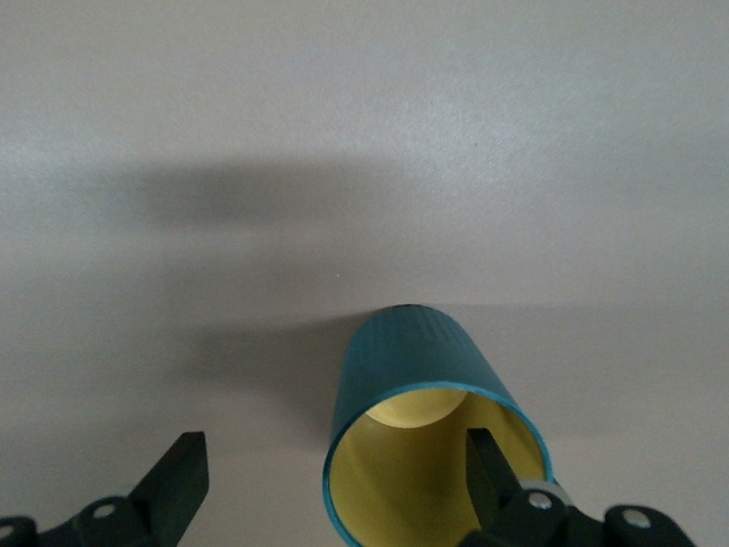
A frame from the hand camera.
camera depth of the point at column 149, row 484 = 4.5 in
the point at column 365, row 376 range from camera = 7.0 in
the point at column 201, row 138 camera distance = 8.5 in
the point at column 427, row 108 distance to camera = 8.4 in
the point at column 73, row 343 or the point at column 425, row 57 farther away = the point at column 73, row 343
